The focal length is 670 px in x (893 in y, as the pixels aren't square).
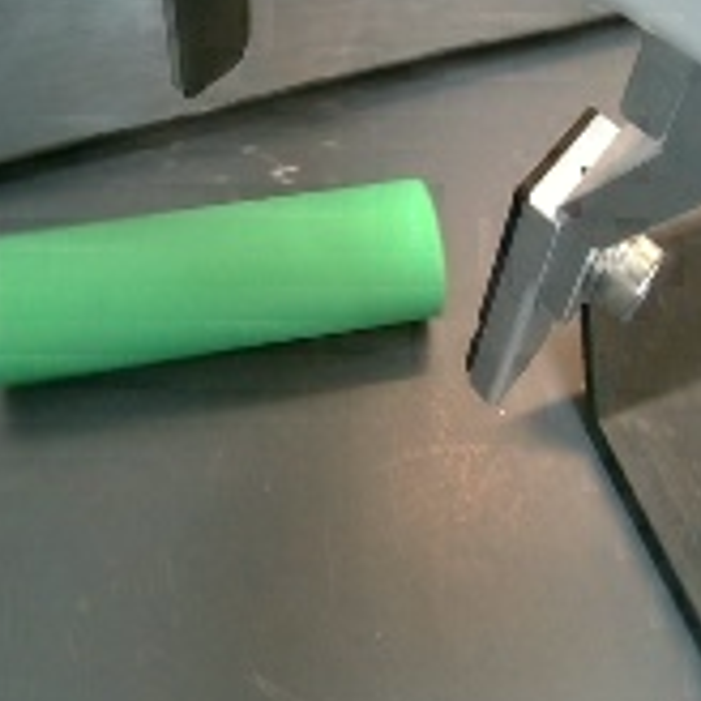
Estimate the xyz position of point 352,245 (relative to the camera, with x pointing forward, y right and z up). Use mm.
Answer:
(218, 0, 26)

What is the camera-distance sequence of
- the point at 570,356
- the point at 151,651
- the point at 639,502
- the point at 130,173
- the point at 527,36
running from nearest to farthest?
1. the point at 151,651
2. the point at 639,502
3. the point at 570,356
4. the point at 130,173
5. the point at 527,36

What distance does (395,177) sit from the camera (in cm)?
27.7

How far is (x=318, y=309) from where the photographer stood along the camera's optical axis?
8.52 inches

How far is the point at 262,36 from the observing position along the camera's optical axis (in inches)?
10.98

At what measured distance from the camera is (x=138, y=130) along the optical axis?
0.271 meters

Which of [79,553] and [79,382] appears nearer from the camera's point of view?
[79,553]

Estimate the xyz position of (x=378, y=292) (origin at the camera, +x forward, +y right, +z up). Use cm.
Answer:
(21.9, 0.9, 1.4)

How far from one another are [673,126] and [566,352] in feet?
0.492

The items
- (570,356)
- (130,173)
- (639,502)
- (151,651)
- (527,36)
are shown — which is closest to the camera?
(151,651)

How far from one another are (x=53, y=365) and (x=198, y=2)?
103 millimetres

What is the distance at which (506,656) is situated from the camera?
18.9 centimetres

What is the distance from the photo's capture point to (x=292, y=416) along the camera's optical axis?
220mm

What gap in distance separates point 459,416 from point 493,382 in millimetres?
88

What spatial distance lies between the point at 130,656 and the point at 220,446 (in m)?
0.054

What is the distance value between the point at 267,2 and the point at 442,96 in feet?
0.277

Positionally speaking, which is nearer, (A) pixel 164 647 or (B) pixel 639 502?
(A) pixel 164 647

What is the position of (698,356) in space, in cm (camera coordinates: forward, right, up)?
(22.7, 11.3, -0.1)

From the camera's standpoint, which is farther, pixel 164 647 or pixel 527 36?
pixel 527 36

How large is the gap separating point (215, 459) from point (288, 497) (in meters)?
0.025

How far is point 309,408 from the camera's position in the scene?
0.222 metres

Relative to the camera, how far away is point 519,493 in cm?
21.3

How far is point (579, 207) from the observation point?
108 mm
